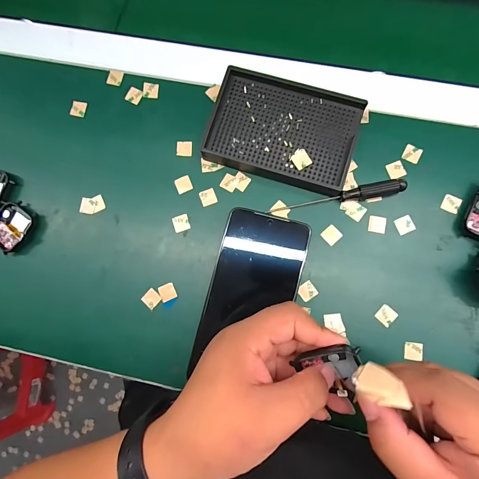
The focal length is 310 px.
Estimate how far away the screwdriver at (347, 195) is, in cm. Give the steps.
Edges: (271, 210), (407, 185)
Physical size across the line of sight ≈ 13.0 cm
Size in the image = √((407 − 271)² + (210 − 185)²) = 138 px
Depth = focal length × physical size / size in the image = 310 × 13.0 / 138 = 29.2 cm
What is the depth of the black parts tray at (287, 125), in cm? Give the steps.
Edges: (212, 113), (352, 153)
Physical size across the line of sight ≈ 14.2 cm
Size in the image = √((352 − 212)² + (153 − 113)²) = 146 px
Depth = focal length × physical size / size in the image = 310 × 14.2 / 146 = 30.2 cm
